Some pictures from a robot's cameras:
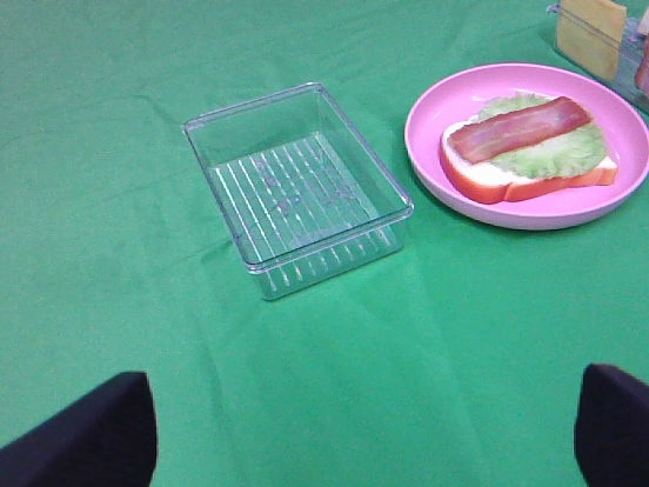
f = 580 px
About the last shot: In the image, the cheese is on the right.
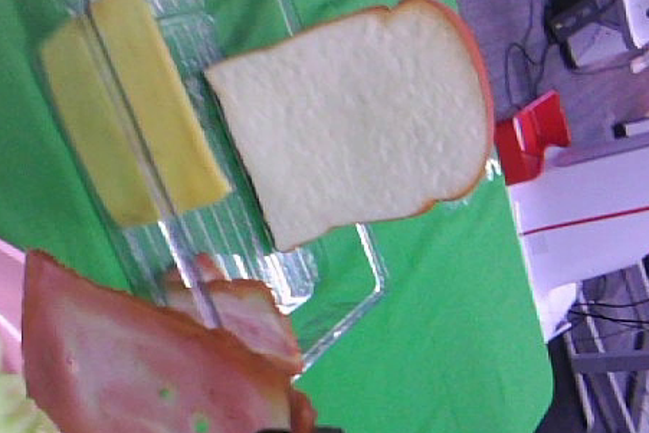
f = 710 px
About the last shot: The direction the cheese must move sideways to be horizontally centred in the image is right.
